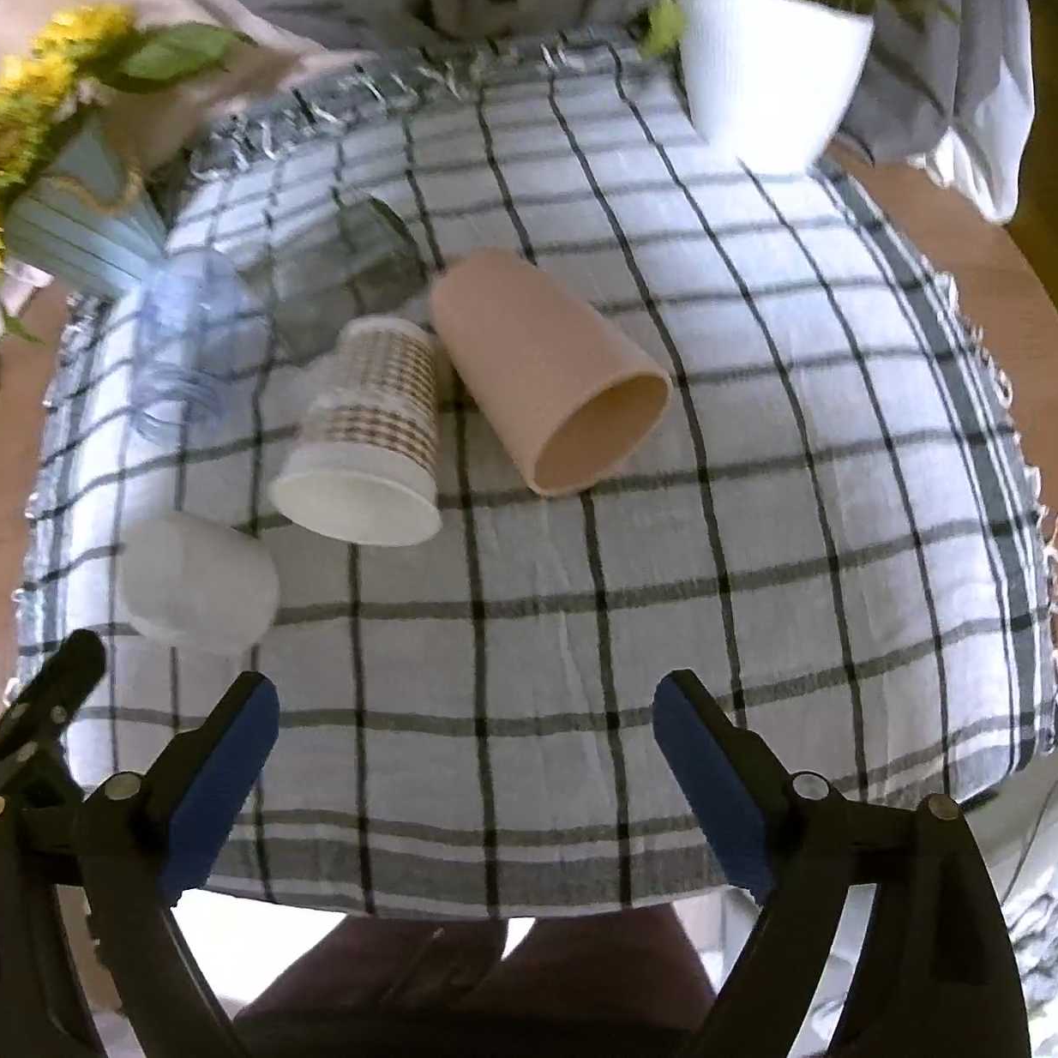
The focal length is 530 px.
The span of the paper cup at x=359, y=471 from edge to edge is 2.3 in.
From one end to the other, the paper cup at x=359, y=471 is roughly 4.2 in.
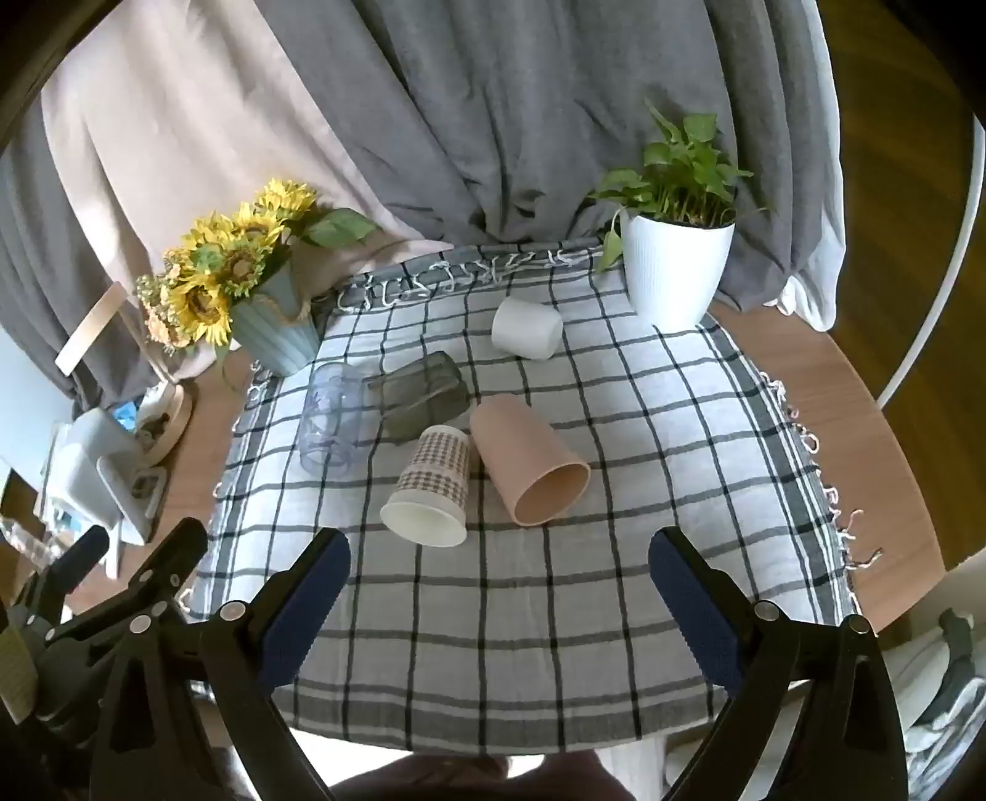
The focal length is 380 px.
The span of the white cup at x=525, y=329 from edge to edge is 3.0 in.
